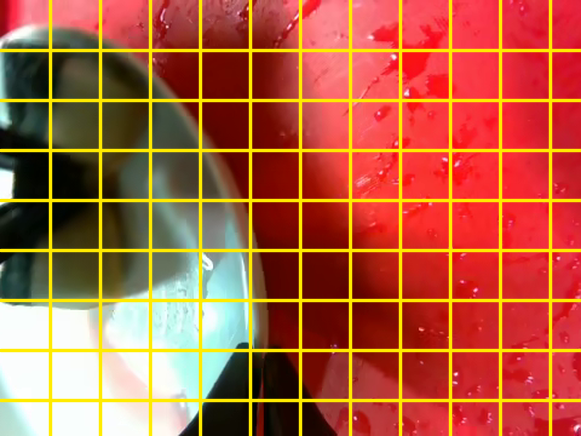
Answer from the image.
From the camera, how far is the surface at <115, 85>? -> Roughly 11.3 centimetres
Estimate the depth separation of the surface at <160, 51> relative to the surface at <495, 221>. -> Roughly 3.5 centimetres
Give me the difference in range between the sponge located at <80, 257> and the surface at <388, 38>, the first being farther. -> Roughly 2.8 centimetres
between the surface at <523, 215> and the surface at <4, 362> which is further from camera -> The surface at <4, 362>
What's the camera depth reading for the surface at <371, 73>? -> Roughly 9.6 centimetres
